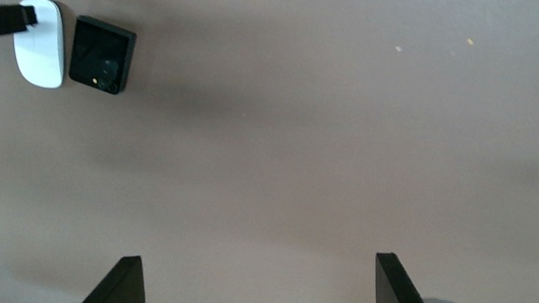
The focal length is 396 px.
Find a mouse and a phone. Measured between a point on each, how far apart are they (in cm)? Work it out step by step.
Mouse: pixel (40, 41), depth ≈ 49.4 cm
Phone: pixel (101, 56), depth ≈ 49.1 cm
Difference in the image plane ≈ 8.2 cm
Depth difference = 49.4 - 49.1 = 0.3 cm
Distance = sqrt(difference in the image plane^2 + depth difference^2) = sqrt(8.2^2 + 0.3^2) = 8.2 cm
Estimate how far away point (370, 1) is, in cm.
45.1
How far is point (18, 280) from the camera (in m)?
0.635
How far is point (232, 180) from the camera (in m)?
0.538
